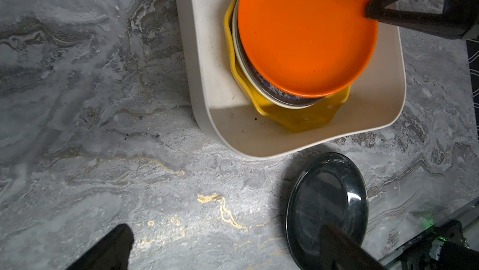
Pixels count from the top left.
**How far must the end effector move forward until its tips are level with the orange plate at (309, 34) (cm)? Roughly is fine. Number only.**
18

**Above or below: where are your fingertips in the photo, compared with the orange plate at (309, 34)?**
below

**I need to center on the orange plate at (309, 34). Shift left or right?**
right

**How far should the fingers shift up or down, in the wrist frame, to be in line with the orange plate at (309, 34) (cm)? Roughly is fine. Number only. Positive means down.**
-7

